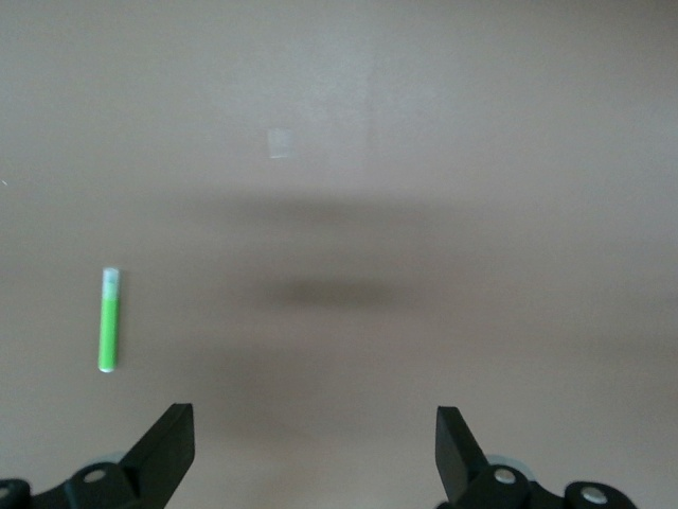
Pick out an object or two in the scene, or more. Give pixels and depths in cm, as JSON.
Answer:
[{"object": "green pen", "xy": [109, 319], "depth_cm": 49.4}]

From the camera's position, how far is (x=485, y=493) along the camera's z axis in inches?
3.82

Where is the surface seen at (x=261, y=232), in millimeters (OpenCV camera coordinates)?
(-93, -30, 473)

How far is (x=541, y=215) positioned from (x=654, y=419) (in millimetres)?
332

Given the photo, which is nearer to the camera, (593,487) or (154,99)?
(593,487)

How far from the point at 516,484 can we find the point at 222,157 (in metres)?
0.43

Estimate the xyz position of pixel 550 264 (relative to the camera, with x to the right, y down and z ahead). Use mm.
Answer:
(248, 7, 486)

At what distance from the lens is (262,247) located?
0.48 metres

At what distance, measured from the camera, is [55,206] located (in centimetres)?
46.3

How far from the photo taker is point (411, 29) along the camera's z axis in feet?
1.38

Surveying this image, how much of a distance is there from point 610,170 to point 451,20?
0.793 feet

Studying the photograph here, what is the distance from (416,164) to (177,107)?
26.6 centimetres

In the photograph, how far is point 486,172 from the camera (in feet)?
1.50

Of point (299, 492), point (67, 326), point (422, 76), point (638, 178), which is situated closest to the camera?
point (422, 76)

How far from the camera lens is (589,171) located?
458 mm

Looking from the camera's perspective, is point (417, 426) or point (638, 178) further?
point (417, 426)

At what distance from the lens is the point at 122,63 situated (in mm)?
426

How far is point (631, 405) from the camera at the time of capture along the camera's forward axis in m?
0.54
